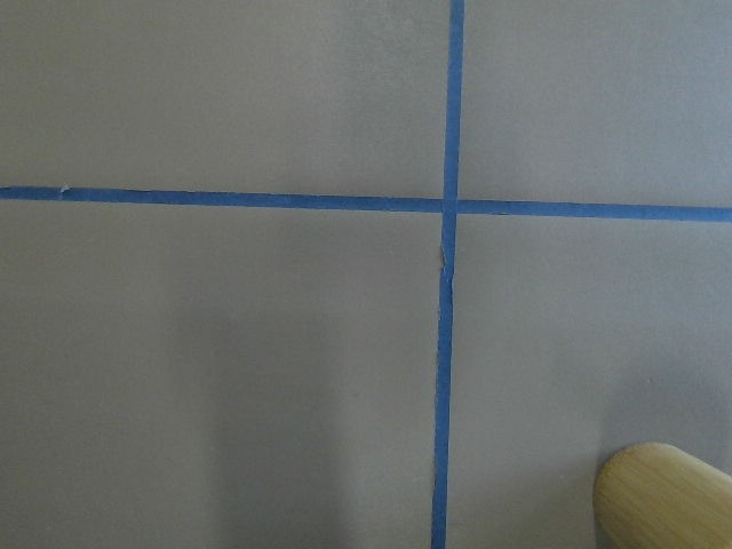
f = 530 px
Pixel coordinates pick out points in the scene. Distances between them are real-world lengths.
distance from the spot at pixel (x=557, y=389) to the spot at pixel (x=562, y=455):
46 millimeters
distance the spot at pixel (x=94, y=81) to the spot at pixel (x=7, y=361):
217 millimeters
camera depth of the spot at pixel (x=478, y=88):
387 millimeters
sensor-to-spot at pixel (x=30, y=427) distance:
384 millimeters
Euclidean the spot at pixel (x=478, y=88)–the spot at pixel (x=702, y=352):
247 millimeters
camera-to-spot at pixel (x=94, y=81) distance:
395 millimeters
